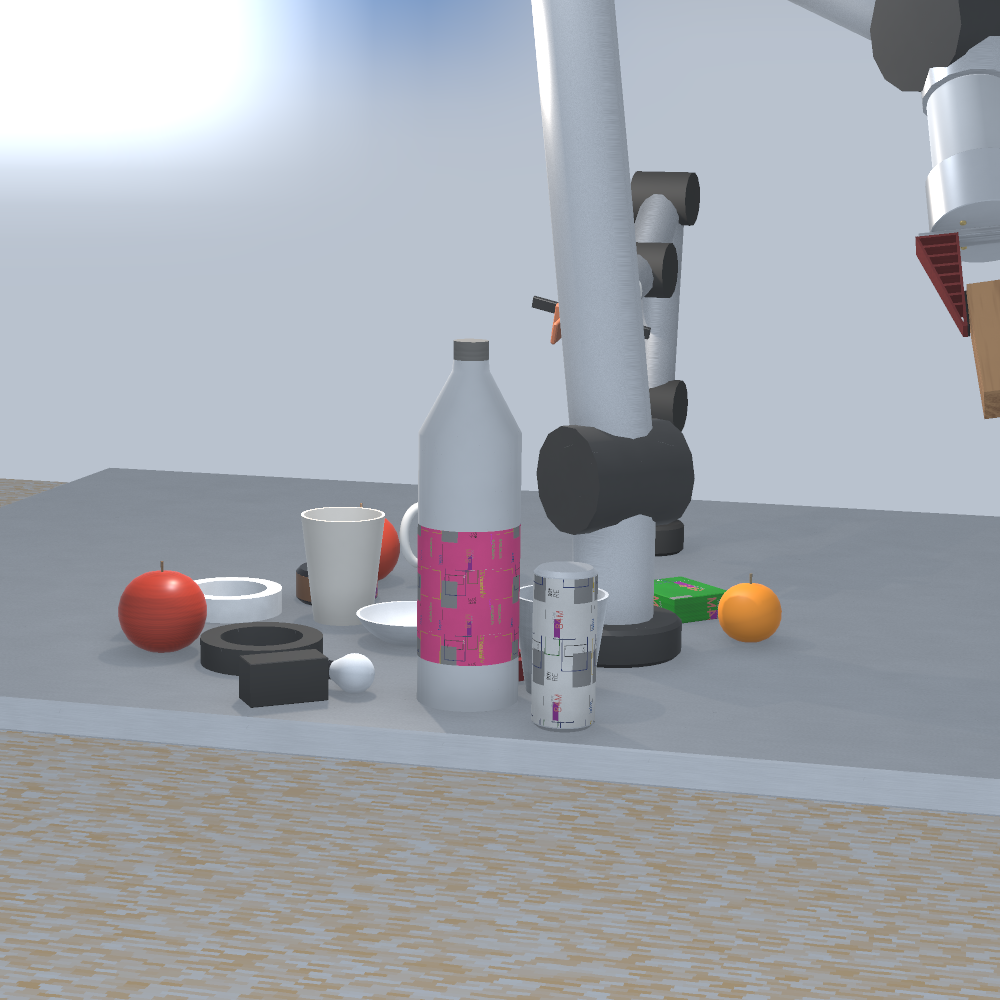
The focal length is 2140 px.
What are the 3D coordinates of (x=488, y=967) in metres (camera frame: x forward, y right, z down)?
(3.049, -0.016, 0.666)

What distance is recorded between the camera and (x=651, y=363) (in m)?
2.456

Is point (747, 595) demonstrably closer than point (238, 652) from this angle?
No

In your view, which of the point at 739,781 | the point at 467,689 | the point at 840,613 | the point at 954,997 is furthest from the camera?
the point at 954,997

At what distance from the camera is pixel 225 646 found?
192.7 centimetres

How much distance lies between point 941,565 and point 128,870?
1.558m

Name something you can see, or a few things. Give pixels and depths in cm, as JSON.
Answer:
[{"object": "box", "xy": [283, 678], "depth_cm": 182.2}]

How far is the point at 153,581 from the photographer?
197.3 centimetres

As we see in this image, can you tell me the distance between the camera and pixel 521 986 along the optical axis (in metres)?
2.983

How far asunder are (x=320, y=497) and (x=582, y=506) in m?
0.938

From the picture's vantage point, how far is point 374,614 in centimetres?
208.2

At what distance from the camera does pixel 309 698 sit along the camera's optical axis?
183.4 centimetres

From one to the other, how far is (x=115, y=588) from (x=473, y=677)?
1.983ft

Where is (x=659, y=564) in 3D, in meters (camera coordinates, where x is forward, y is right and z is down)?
(2.432, 0.181, 0.073)

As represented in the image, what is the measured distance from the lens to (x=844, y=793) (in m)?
1.674

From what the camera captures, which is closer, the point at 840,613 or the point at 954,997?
the point at 840,613

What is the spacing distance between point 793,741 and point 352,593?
1.780 ft

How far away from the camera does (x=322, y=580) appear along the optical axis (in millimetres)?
2107
